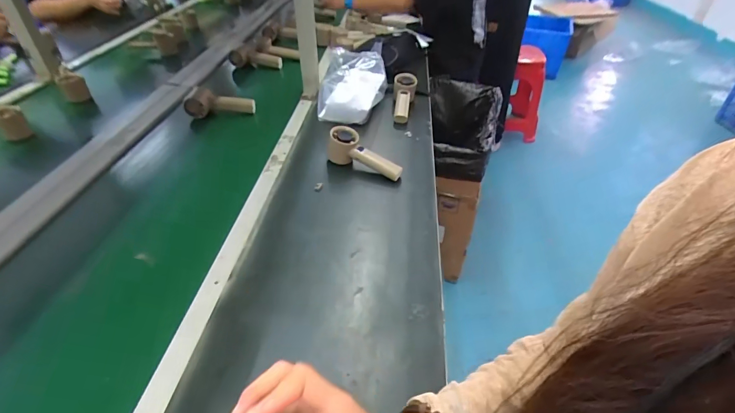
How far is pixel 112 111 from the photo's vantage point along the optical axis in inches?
65.10

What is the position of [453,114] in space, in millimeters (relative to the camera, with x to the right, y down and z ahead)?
(327, -349, 1424)

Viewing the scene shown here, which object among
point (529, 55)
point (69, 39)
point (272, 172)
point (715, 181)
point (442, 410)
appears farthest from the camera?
point (529, 55)

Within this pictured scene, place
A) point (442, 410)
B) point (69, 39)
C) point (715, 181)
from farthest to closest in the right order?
point (69, 39) > point (442, 410) > point (715, 181)

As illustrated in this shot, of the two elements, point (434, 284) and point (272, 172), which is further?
point (272, 172)

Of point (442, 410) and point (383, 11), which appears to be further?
point (383, 11)

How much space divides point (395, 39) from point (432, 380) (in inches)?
40.00

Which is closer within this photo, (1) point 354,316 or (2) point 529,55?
(1) point 354,316

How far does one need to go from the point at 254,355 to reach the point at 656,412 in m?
0.412

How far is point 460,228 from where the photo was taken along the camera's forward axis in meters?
1.279

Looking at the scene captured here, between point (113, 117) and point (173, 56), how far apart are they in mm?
843

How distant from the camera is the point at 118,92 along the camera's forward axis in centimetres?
156.3

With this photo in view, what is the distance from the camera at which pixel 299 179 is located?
2.294 feet

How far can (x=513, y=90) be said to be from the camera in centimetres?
226.8

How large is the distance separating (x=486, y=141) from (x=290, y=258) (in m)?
0.764

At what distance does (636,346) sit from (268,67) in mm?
1071

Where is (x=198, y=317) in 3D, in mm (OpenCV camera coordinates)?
(-217, 142, 481)

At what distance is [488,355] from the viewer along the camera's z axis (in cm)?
143.4

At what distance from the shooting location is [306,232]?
24.04 inches

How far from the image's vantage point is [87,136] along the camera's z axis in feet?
3.642

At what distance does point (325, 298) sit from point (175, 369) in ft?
0.639

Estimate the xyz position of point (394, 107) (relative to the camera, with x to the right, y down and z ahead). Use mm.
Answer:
(67, -250, 949)

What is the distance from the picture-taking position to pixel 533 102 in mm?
2144
